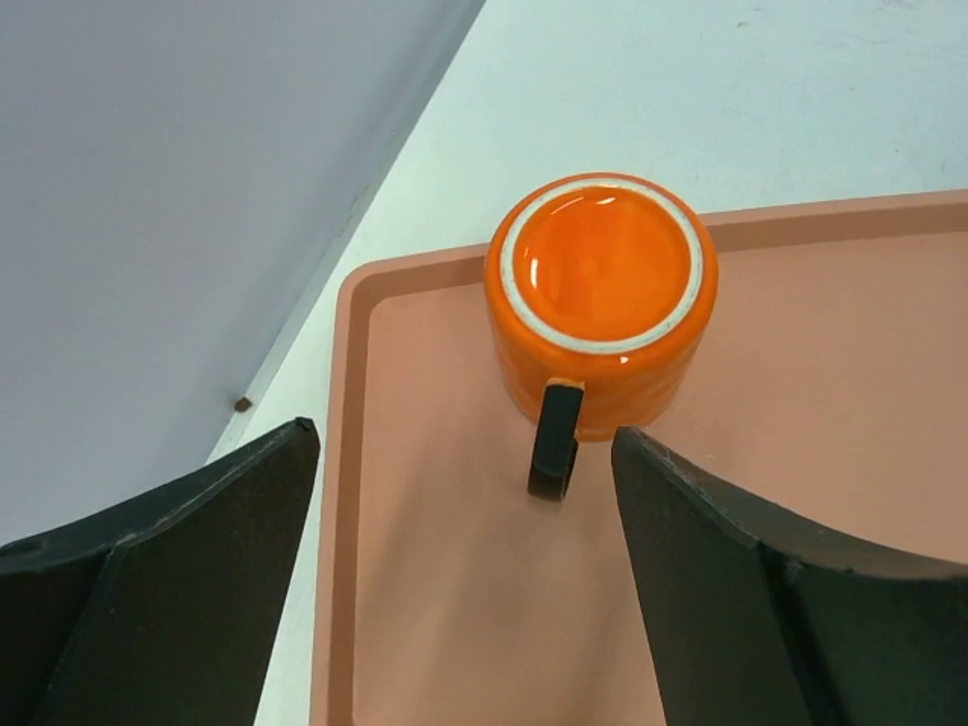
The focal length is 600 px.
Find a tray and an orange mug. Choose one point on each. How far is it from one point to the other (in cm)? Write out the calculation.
Tray: at (475, 604), depth: about 25.5 cm
Orange mug: at (602, 271), depth: about 20.9 cm
Offset in the image plane: about 14.2 cm
Depth offset = 25.5 - 20.9 = 4.6 cm
Distance = sqrt(offset in the image plane^2 + depth offset^2) = sqrt(14.2^2 + 4.6^2) = 14.9 cm
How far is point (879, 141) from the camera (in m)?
0.326
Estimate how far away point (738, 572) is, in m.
0.075
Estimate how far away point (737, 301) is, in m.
0.288
